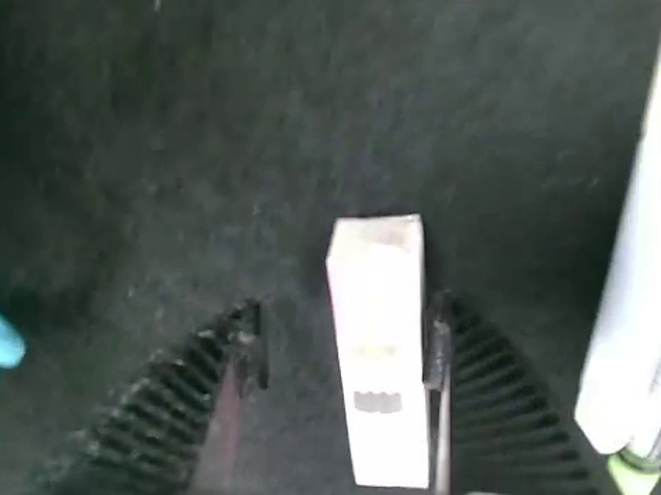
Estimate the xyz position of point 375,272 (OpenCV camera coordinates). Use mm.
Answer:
(8, 4, 110)

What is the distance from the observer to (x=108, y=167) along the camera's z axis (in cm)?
11.9

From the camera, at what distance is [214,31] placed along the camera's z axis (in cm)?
10.6

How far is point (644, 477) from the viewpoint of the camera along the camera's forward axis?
0.466ft

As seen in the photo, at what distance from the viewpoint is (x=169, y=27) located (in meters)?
0.11

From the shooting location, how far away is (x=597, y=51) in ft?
0.35

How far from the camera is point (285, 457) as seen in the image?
156mm

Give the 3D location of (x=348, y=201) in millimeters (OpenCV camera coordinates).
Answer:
(3, -9, 121)

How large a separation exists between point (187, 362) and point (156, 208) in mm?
32

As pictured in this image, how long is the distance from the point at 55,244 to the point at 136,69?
0.04m

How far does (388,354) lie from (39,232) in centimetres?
7.3

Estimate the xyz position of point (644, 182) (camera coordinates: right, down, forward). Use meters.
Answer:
(0.053, -0.011, 0.109)

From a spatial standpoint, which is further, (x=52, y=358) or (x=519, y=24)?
(x=52, y=358)

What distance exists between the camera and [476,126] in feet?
0.37

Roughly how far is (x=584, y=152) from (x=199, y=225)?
7.2cm

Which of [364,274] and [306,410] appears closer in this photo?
[364,274]

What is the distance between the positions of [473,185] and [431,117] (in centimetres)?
1.6

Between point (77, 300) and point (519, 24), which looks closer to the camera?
point (519, 24)

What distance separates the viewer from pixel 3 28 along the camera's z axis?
106mm

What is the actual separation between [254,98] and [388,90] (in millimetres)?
23

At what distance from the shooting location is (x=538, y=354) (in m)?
0.14
